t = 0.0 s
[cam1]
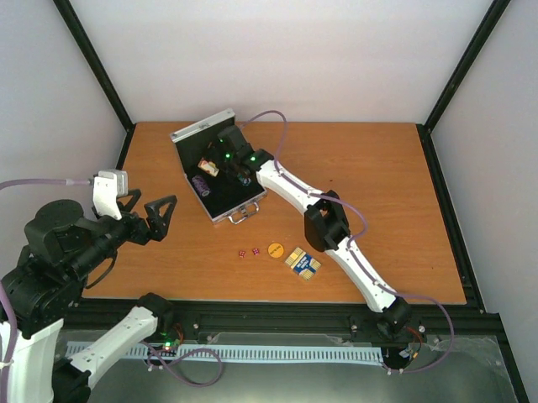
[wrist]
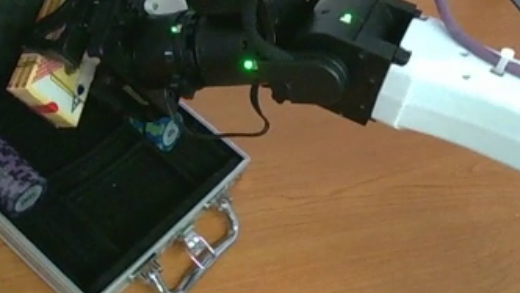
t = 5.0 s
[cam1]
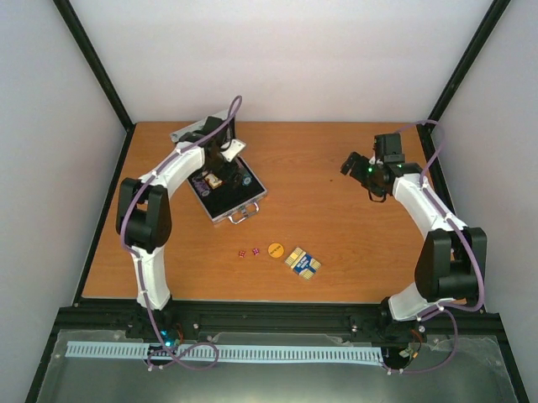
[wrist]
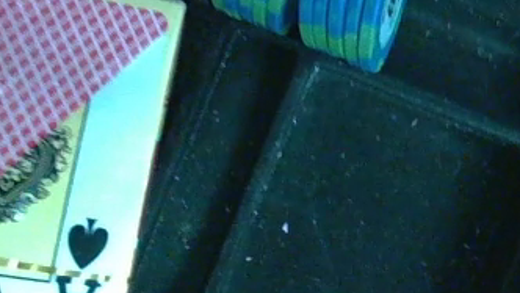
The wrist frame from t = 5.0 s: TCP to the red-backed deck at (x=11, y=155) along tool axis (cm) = 4.8
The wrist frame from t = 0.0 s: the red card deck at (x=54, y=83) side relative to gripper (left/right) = left
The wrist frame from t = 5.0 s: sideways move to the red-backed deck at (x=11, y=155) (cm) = left by 6.2
